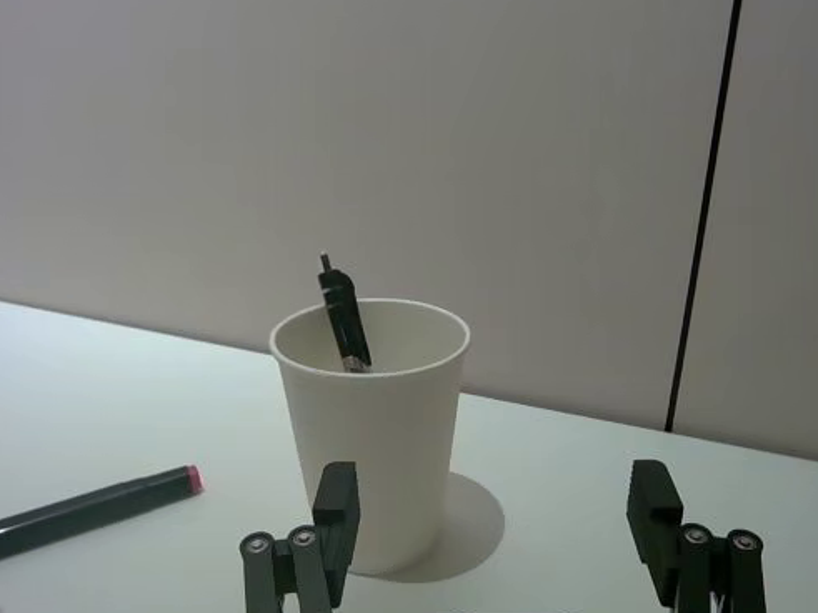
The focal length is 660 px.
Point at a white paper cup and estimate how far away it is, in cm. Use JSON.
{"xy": [389, 417], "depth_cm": 26.4}
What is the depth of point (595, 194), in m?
0.402
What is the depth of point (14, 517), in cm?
32.3
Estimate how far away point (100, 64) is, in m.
0.492
